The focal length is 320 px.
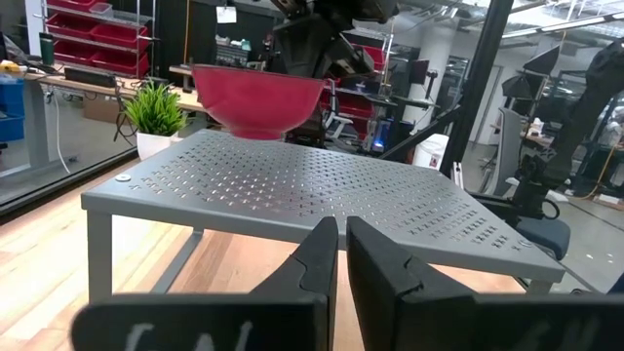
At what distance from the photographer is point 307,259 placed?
73 millimetres

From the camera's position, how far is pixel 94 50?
3546 millimetres

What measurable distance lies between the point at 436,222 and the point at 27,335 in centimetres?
34.8

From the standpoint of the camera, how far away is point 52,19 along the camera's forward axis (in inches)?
138.63

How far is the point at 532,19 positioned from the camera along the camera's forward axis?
3846 mm

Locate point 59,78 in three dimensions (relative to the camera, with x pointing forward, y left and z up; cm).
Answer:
(180.6, 147.4, 58.0)

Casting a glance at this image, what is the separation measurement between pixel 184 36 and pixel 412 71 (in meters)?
2.58

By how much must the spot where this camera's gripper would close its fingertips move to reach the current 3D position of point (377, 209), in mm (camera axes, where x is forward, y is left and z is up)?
(146, -41, -5)

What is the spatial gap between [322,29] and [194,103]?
168.4 cm

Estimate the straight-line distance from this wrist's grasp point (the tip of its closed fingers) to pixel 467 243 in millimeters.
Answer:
151

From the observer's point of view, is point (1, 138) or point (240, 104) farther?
point (1, 138)

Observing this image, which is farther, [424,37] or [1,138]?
[424,37]

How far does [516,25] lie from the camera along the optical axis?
3.88 metres

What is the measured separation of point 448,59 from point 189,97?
3.03m

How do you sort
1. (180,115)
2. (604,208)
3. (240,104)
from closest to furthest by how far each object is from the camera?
(240,104) < (180,115) < (604,208)

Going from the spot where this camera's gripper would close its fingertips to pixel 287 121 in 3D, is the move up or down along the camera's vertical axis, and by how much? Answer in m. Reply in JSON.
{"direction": "up", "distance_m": 0.064}

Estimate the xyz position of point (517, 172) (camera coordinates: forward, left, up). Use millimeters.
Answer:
(920, -595, 20)

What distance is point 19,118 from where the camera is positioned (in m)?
2.46

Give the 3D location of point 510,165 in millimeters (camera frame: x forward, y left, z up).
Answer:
(1352, -844, 58)

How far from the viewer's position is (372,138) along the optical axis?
355.8 cm

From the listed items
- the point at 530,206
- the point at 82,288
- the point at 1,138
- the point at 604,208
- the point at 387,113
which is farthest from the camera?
the point at 604,208

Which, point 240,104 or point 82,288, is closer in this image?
point 240,104

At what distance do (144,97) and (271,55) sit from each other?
10.422ft

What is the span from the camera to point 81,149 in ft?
9.23

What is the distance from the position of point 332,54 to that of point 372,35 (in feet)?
11.93

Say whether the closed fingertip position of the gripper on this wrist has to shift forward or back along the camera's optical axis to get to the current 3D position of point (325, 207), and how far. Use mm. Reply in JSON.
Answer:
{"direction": "forward", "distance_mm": 131}

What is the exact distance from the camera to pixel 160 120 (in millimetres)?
646
